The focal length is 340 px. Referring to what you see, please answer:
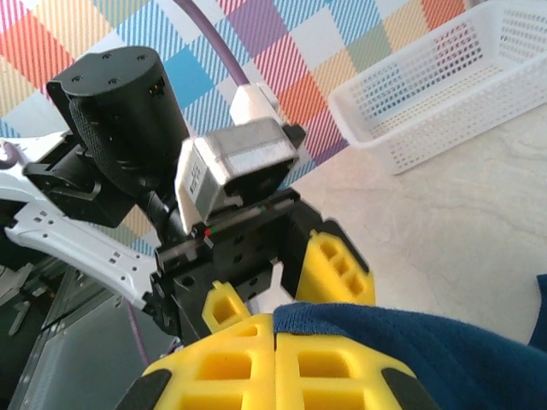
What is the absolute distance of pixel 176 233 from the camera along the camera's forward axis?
204mm

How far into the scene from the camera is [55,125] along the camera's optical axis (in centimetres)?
62.0

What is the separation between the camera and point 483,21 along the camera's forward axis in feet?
2.016

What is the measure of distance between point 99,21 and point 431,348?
0.667m

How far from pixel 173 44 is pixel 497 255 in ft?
1.963

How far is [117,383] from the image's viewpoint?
0.589 meters

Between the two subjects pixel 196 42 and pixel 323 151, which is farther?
pixel 323 151

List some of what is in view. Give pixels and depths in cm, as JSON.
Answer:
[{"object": "t-shirt", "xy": [444, 359], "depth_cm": 9.9}, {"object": "basket", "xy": [444, 85], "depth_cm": 67.3}]

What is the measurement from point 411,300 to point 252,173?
1.142ft

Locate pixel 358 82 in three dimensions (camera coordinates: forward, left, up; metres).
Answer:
(0.679, -0.181, 0.251)

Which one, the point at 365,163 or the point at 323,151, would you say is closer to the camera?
the point at 365,163

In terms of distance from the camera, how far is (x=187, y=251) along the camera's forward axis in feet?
0.573

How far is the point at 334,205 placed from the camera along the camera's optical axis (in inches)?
23.95

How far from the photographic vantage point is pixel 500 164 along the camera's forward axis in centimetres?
47.5

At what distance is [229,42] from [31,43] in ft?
1.082

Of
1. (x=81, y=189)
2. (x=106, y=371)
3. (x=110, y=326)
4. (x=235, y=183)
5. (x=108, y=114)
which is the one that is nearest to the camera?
(x=235, y=183)

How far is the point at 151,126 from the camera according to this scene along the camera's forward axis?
0.193m

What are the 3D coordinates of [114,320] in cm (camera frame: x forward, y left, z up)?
(73.5, 34.3, -25.3)
